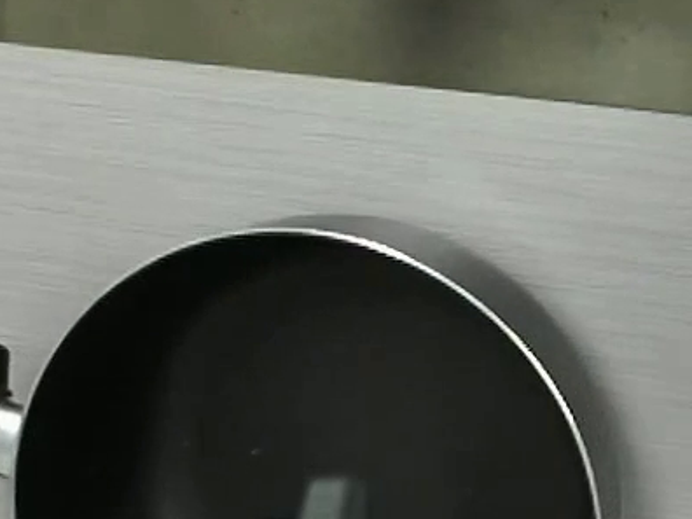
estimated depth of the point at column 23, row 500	54.4 cm.
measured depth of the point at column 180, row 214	61.6 cm.
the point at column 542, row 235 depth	56.2 cm.
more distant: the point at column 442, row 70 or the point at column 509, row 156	The point at column 442, row 70.
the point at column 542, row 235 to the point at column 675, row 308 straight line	6.6 cm.
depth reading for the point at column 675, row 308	54.8 cm.
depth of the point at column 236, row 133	60.1 cm.
